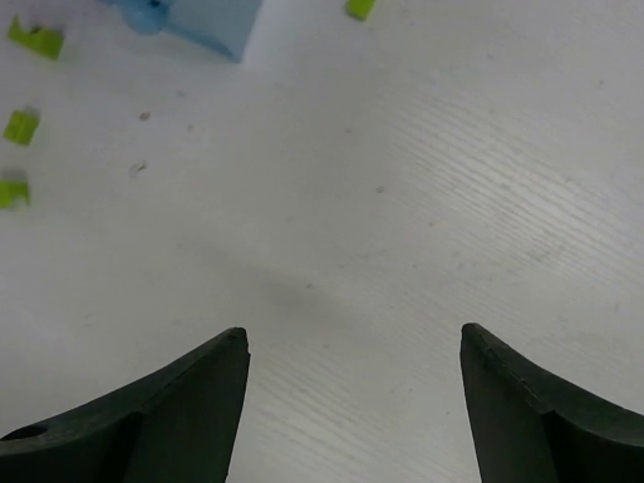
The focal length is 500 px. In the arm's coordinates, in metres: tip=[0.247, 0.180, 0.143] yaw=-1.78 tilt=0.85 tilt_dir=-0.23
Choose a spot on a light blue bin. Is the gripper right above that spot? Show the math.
Light blue bin: at (209, 5)
Spot straight below the gripper: (357, 301)
Offset right in the image: about -0.057 m
Offset up in the image: about 0.125 m
Image right, in the arm's axes = (cos(yaw), sin(yaw)) = (cos(-1.78), sin(-1.78)) = (-0.208, -0.978)
Image up, in the arm's axes = (-sin(yaw), cos(yaw)) = (0.978, -0.208)
Move = offset right * image right + offset up * image up = -0.057 * (-0.208, -0.978) + 0.125 * (0.978, -0.208) = (0.134, 0.030) m
New position = tip + move = (0.247, 0.180) + (0.134, 0.030) = (0.381, 0.210) m
Length of the move = sqrt(0.134^2 + 0.030^2) = 0.137 m
Lined up (within 0.02 m)? 0.137 >= 0.02, so no
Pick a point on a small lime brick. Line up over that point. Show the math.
Small lime brick: at (44, 42)
Spot straight below the gripper: (357, 301)
Offset right in the image: about -0.154 m
Offset up in the image: about 0.133 m
Image right, in the arm's axes = (cos(yaw), sin(yaw)) = (cos(-1.78), sin(-1.78)) = (-0.208, -0.978)
Image up, in the arm's axes = (-sin(yaw), cos(yaw)) = (0.978, -0.208)
Move = offset right * image right + offset up * image up = -0.154 * (-0.208, -0.978) + 0.133 * (0.978, -0.208) = (0.162, 0.123) m
New position = tip + move = (0.247, 0.180) + (0.162, 0.123) = (0.409, 0.303) m
Length of the move = sqrt(0.162^2 + 0.123^2) = 0.203 m
Already lined up (within 0.02 m)? 0.203 >= 0.02, so no
